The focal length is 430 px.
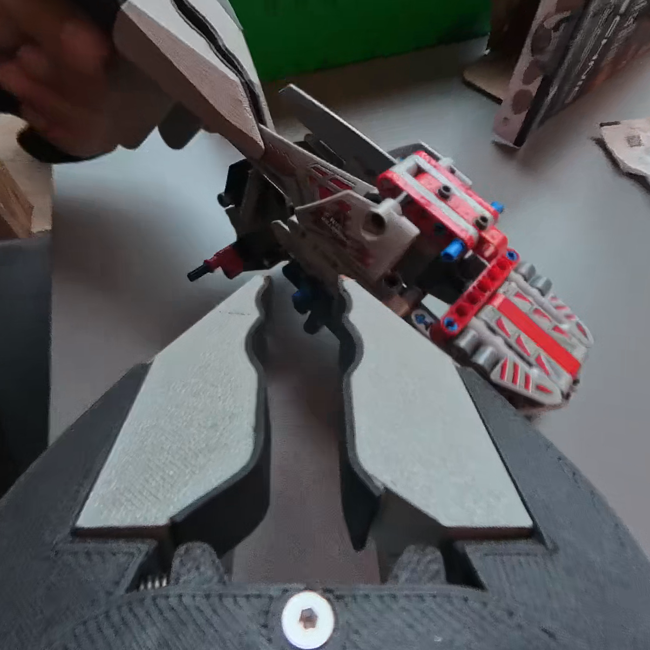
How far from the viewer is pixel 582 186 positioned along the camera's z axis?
313 millimetres

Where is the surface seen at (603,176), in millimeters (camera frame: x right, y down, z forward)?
(197, -107, 319)

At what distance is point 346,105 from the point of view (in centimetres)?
34.4

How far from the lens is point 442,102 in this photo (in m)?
0.355

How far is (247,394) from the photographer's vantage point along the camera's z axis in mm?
86

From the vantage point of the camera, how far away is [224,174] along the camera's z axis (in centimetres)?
29.4

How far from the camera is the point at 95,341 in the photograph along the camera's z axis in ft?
0.724

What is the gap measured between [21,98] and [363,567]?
0.258 m

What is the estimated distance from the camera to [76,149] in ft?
0.699

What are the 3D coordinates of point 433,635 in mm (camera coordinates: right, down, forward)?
(12, 35, 50)

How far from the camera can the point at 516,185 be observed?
12.13 inches

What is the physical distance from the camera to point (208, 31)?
16.9 cm

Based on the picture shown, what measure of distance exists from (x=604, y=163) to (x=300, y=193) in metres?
0.276

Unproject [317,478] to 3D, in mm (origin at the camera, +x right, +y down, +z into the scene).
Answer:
(-4, 68, 195)
